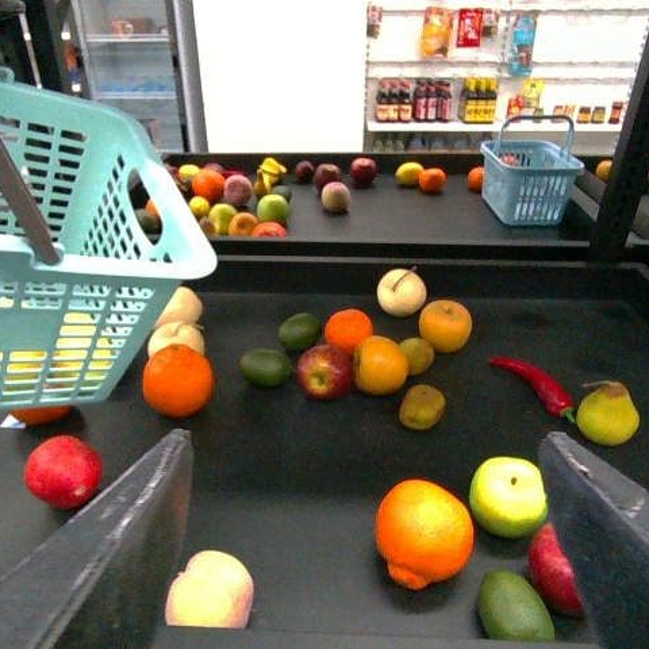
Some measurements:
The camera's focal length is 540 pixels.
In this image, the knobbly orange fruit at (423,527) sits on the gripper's right.
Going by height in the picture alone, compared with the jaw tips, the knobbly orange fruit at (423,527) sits lower.
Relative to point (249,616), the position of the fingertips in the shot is higher.
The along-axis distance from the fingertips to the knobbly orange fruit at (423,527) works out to 27 cm.
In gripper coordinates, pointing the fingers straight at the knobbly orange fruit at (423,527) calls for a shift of 9 cm right and 34 cm down.
